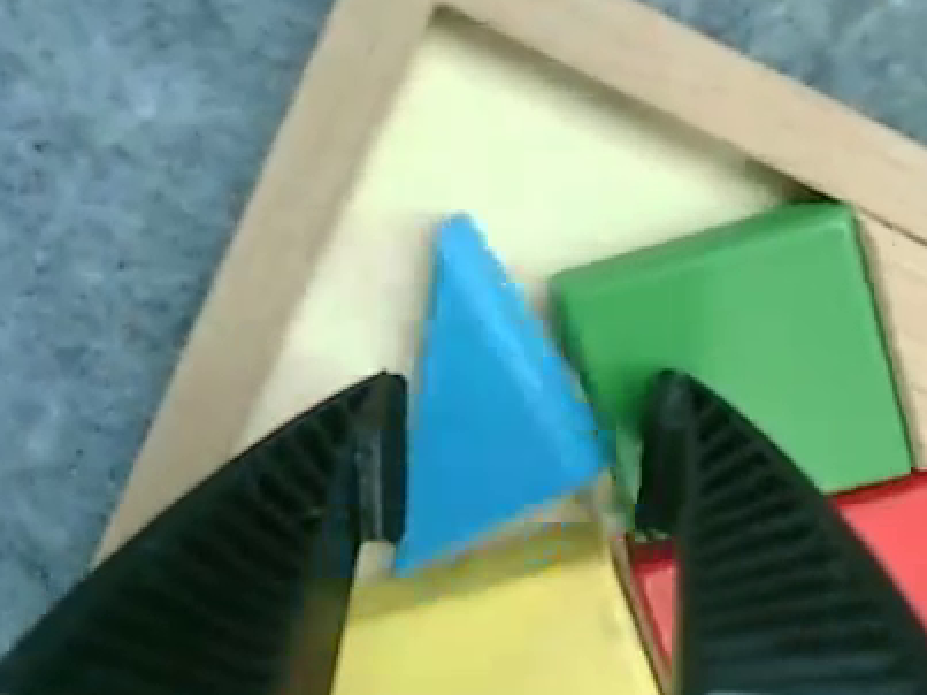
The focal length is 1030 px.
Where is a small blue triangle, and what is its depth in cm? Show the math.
Pixel: (486, 394)
Edges: (413, 391), (587, 407)
Size in pixels = sqrt((587 - 413)^2 + (407 - 391)^2) = 175 px
Physical size ≈ 2.1 cm
Depth = focal length * physical size / size in pixels = 1030 * 2.1 / 175 = 12.4 cm
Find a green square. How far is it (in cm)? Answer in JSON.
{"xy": [739, 334], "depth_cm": 12.1}
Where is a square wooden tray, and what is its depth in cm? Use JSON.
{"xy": [293, 187], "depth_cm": 12.0}
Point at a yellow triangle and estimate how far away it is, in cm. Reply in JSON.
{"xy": [486, 659], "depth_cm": 13.4}
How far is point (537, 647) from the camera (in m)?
0.134
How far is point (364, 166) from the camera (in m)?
0.119
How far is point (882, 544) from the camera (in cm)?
12.8
